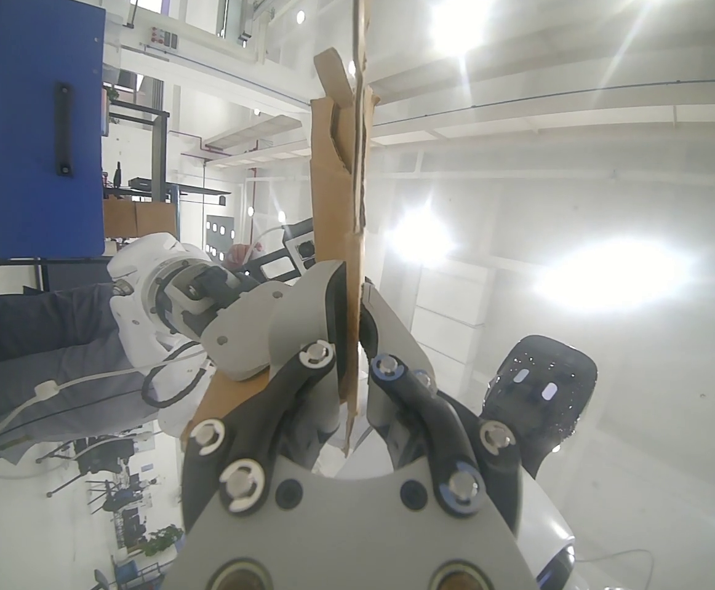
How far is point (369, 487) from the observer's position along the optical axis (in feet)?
0.219

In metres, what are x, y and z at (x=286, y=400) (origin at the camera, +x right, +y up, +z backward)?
(-0.019, -0.028, -0.078)

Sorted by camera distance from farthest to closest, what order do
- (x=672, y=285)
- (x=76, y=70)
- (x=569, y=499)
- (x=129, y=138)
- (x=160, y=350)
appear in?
(x=129, y=138) > (x=569, y=499) > (x=672, y=285) > (x=76, y=70) > (x=160, y=350)

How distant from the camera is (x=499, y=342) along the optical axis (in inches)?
174.01

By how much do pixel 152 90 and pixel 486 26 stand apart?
6.878 m

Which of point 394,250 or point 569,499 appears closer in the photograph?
point 569,499

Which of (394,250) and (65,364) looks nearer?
(65,364)

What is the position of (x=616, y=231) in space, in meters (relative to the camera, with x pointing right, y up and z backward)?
(3.177, 0.783, -3.478)

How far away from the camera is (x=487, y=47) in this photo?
4231 mm

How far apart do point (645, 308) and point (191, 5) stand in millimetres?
9125

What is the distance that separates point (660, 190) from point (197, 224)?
8233mm

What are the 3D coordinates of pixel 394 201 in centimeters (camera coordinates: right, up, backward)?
(75.4, 192.2, -604.0)

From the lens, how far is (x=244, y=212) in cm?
852.6

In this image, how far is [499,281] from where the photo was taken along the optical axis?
450.0cm

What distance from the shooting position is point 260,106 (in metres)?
6.449

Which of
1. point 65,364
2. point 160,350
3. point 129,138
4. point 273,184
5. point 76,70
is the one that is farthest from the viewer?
point 273,184

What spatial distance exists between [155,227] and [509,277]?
4624mm

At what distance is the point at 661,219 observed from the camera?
3.122 m

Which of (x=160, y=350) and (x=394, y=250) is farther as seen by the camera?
(x=394, y=250)

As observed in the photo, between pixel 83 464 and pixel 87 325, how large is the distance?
183.51 inches

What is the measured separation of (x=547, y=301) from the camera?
13.055 feet

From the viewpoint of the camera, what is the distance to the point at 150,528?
574.0 centimetres

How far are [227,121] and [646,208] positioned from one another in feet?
28.626
